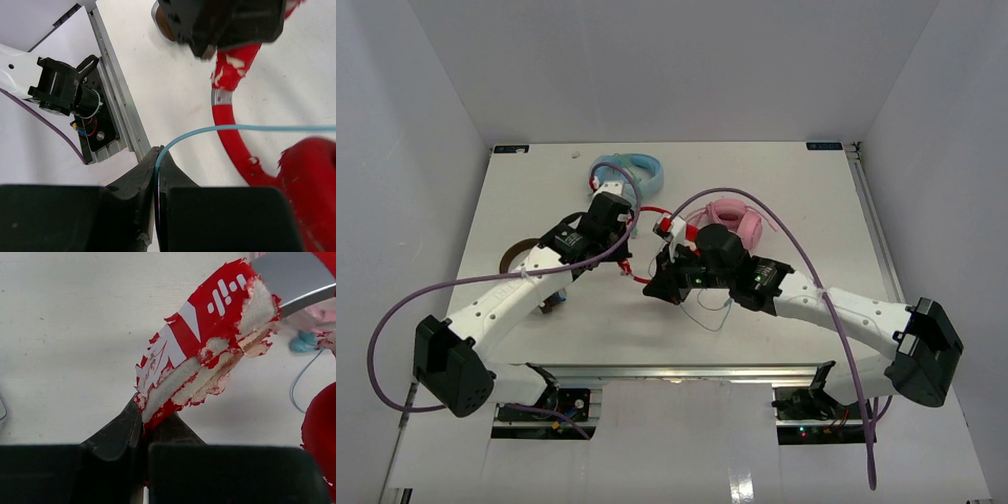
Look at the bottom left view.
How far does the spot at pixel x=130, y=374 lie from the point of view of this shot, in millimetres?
Around 305 millimetres

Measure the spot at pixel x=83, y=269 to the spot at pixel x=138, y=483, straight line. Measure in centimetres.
Around 25.3 centimetres

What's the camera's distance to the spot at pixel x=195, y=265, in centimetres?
Around 29.2 centimetres

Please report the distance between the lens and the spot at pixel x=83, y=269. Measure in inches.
Around 11.0 inches

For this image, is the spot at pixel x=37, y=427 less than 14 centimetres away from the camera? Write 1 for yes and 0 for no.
0

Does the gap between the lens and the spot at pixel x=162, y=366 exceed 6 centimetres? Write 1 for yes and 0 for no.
1

